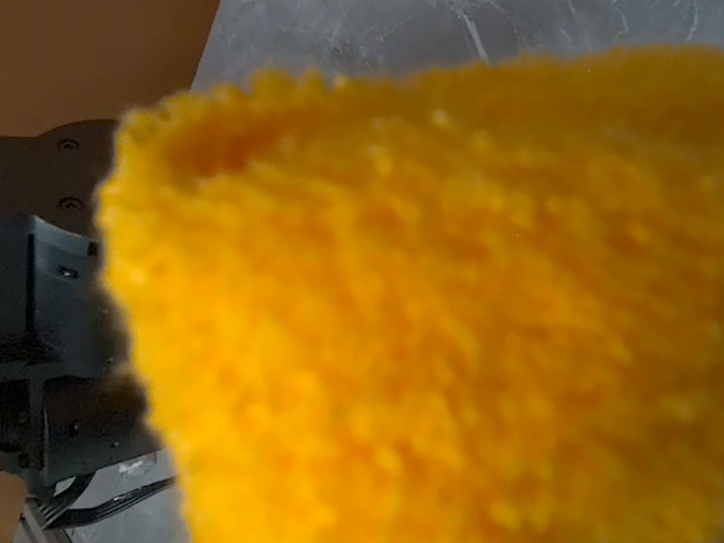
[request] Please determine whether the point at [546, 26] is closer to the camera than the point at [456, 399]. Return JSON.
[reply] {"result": false}
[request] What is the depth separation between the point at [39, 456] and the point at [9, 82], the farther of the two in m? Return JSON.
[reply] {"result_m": 0.465}
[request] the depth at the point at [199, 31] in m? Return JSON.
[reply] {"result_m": 0.819}
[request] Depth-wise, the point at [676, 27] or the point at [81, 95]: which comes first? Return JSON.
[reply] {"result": "point at [676, 27]"}
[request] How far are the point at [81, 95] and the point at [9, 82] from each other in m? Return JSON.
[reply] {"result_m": 0.067}
